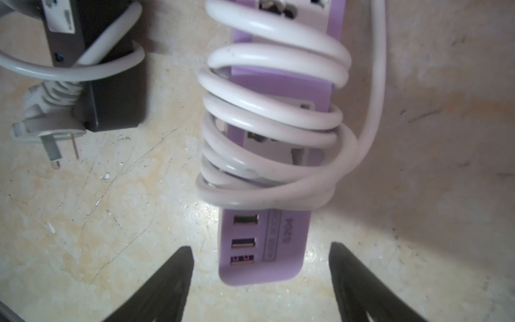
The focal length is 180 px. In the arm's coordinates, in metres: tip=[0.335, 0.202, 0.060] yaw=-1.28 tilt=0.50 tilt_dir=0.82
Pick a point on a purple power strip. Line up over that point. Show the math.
Purple power strip: at (272, 262)
Spot straight below the gripper: (260, 261)
Gap right in the image ≈ 0.006 m
Gap up in the image ≈ -0.001 m
Image right, in the arm's axes = (cos(yaw), sin(yaw)) = (cos(-1.28), sin(-1.28)) = (0.287, -0.958)
Image up, in the arm's axes = (-sin(yaw), cos(yaw)) = (0.958, 0.287)
Move = gap right × image right + gap up × image up = 0.006 × (0.287, -0.958) + (-0.001) × (0.958, 0.287) = (0.001, -0.006) m
New position = tip + move = (0.335, 0.202) + (0.001, -0.006) = (0.336, 0.196) m
Length of the move = √(0.001² + (-0.006)²) = 0.006 m
Lined up before the move (within 0.02 m)? 0.006 < 0.02, so yes
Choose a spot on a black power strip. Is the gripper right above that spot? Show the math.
Black power strip: at (110, 106)
Spot straight below the gripper: (260, 261)
Gap right in the image ≈ -0.122 m
Gap up in the image ≈ 0.084 m
Image right, in the arm's axes = (cos(yaw), sin(yaw)) = (cos(-1.28), sin(-1.28)) = (0.287, -0.958)
Image up, in the arm's axes = (-sin(yaw), cos(yaw)) = (0.958, 0.287)
Move = gap right × image right + gap up × image up = -0.122 × (0.287, -0.958) + 0.084 × (0.958, 0.287) = (0.045, 0.141) m
New position = tip + move = (0.335, 0.202) + (0.045, 0.141) = (0.380, 0.343) m
Length of the move = √(0.045² + 0.141²) = 0.148 m
Lined up (within 0.02 m)? 0.148 ≥ 0.02, so no
